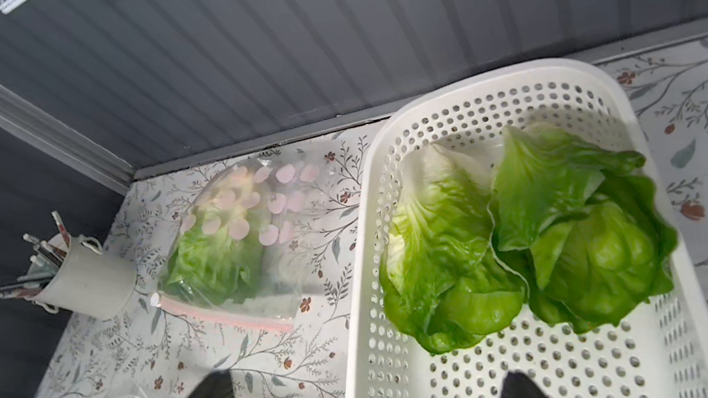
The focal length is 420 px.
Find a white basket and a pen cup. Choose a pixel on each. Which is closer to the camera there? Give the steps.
White basket: pixel (637, 381), depth ≈ 30.7 cm
Pen cup: pixel (89, 288), depth ≈ 60.4 cm
Comparison: 30.7 < 60.4
Closer to the camera: white basket
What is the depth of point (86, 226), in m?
0.83
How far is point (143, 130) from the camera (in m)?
0.74
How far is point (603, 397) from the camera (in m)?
0.31
